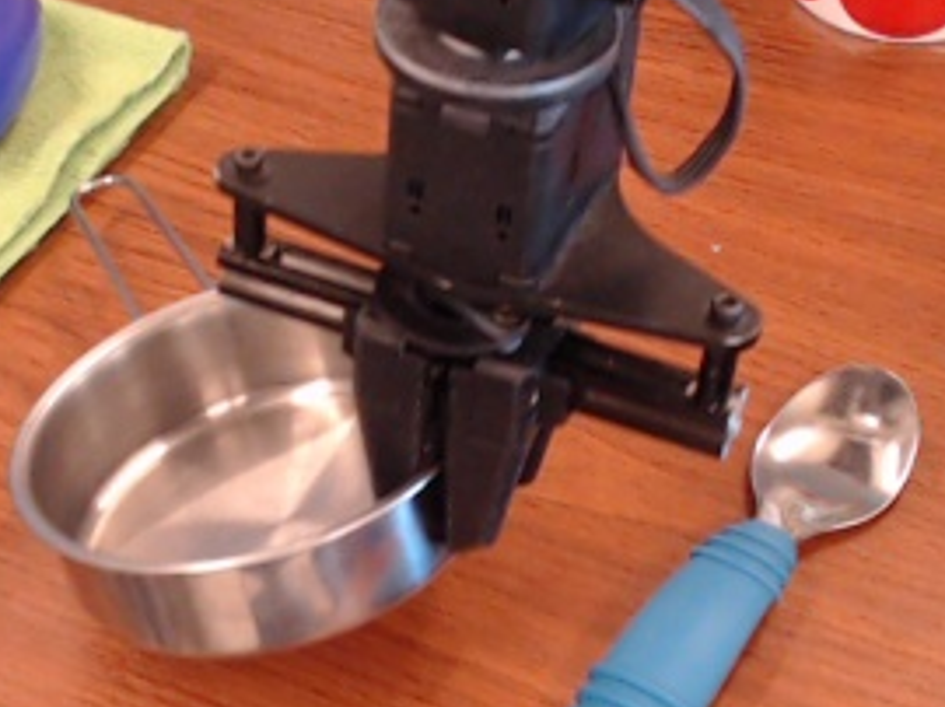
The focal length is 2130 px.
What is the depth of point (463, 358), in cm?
38.7
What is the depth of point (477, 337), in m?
0.38
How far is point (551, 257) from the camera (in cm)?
37.1
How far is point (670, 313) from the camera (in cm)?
36.2
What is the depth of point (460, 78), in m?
0.33
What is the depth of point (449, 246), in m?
0.36
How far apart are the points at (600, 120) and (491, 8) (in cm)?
4.7
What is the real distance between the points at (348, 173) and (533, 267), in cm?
4.5
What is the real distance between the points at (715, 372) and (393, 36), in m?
0.08
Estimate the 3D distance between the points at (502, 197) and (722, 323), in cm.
4.4
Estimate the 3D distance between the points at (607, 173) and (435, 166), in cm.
4.6
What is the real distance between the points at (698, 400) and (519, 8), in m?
0.08
